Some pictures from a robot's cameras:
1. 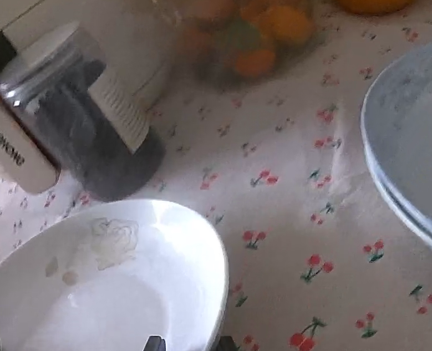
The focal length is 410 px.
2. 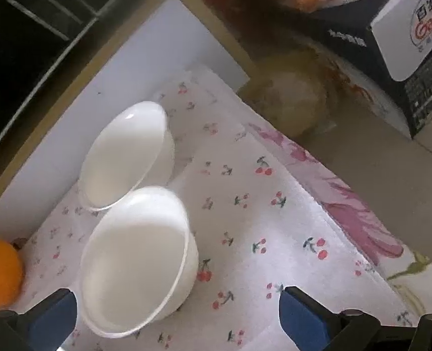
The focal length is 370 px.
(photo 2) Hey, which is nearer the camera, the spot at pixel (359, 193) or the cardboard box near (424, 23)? Looks like the cardboard box near (424, 23).
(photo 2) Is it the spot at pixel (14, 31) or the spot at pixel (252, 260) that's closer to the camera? The spot at pixel (252, 260) is nearer.
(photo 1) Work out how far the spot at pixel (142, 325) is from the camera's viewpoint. 17.0 centimetres.
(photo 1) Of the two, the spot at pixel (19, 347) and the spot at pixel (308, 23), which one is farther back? The farther one is the spot at pixel (308, 23).
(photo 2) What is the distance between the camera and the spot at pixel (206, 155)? It's 31.9 centimetres away.
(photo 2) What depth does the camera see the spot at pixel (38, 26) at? I'd estimate 30.7 centimetres.
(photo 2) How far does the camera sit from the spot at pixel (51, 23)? Around 31.0 centimetres.
